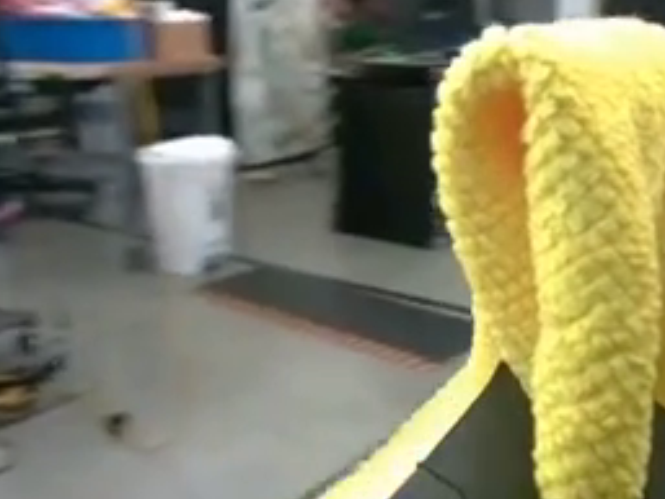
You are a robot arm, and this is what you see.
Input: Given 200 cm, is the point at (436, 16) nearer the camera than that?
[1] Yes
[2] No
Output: [2] No
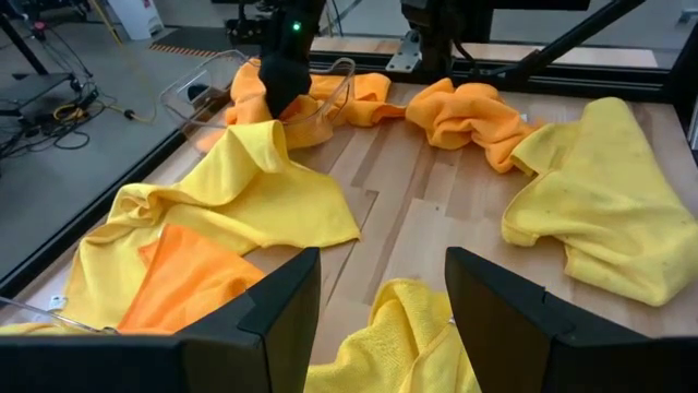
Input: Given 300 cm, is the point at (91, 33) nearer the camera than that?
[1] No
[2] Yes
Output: [1] No
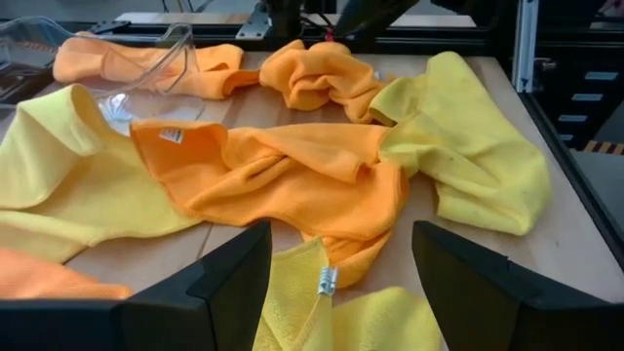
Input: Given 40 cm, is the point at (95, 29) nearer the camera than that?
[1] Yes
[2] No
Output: [2] No
